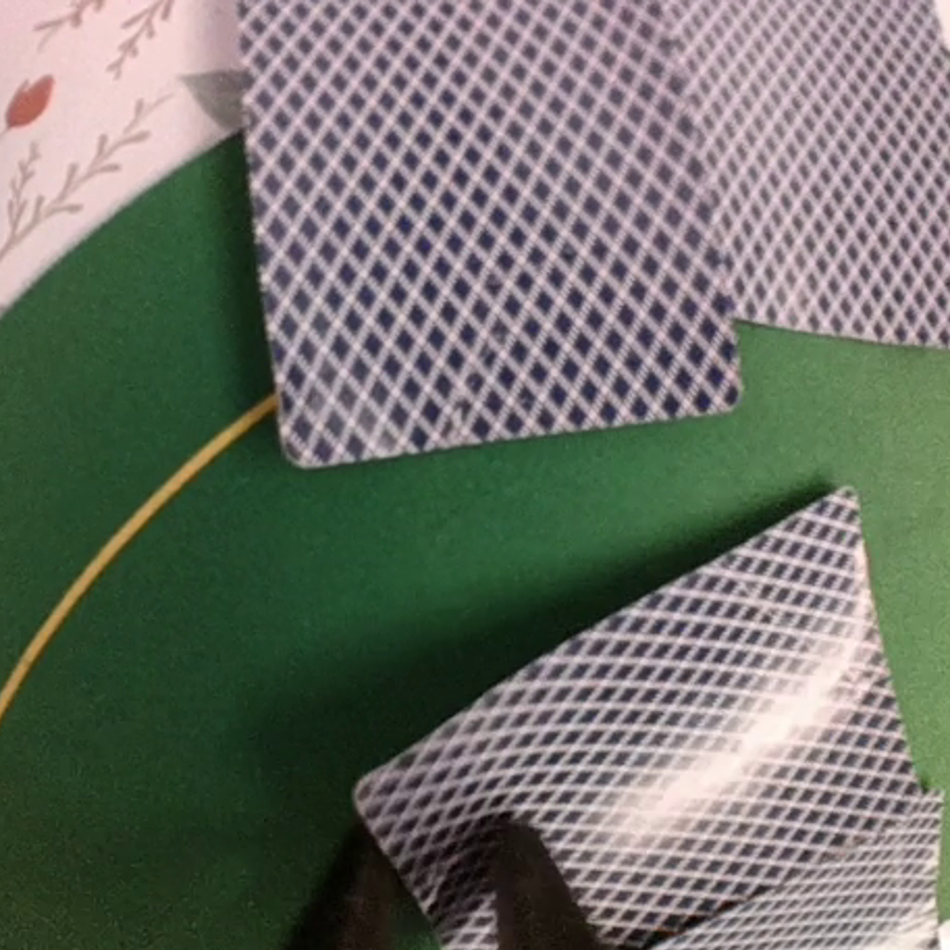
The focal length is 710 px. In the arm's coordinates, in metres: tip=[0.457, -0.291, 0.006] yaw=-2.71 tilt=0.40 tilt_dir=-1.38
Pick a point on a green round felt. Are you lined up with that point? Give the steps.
Green round felt: at (296, 622)
Spot straight below the gripper: (443, 847)
Gap right in the picture ≈ -0.019 m
Gap up in the picture ≈ 0.034 m
Picture right, in the arm's axes = (cos(yaw), sin(yaw)) = (cos(-2.71), sin(-2.71)) = (-0.908, -0.418)
Picture up, in the arm's axes = (-sin(yaw), cos(yaw)) = (0.418, -0.908)
Move = gap right * picture right + gap up * picture up = -0.019 * (-0.908, -0.418) + 0.034 * (0.418, -0.908) = (0.031, -0.023) m
New position = tip + move = (0.457, -0.291) + (0.031, -0.023) = (0.488, -0.314) m
Length of the move = sqrt(0.031^2 + (-0.023)^2) = 0.039 m
Lined up (within 0.02 m)? 0.039 >= 0.02, so no
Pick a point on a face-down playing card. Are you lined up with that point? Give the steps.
Face-down playing card: at (707, 743)
Spot straight below the gripper: (443, 847)
Gap right in the picture ≈ 0.040 m
Gap up in the picture ≈ 0.015 m
Picture right, in the arm's axes = (cos(yaw), sin(yaw)) = (cos(-2.71), sin(-2.71)) = (-0.908, -0.418)
Picture up, in the arm's axes = (-sin(yaw), cos(yaw)) = (0.418, -0.908)
Move = gap right * picture right + gap up * picture up = 0.040 * (-0.908, -0.418) + 0.015 * (0.418, -0.908) = (-0.030, -0.030) m
New position = tip + move = (0.457, -0.291) + (-0.030, -0.030) = (0.427, -0.321) m
Length of the move = sqrt((-0.030)^2 + (-0.030)^2) = 0.042 m
Lined up (within 0.02 m)? 0.042 >= 0.02, so no
